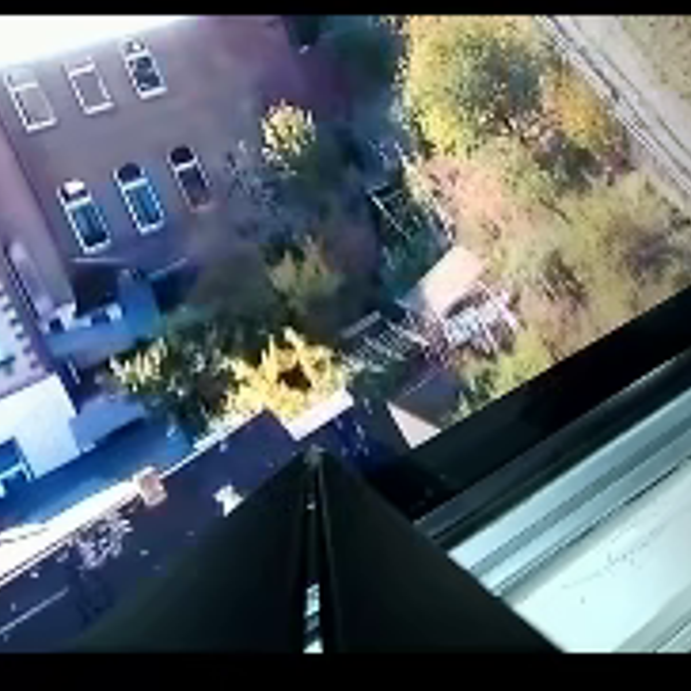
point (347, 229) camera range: 46.7 centimetres
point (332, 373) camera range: 45.8 centimetres
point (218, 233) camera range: 43.4 centimetres
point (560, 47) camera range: 54.1 centimetres
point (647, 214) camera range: 56.4 centimetres
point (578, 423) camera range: 53.8 centimetres
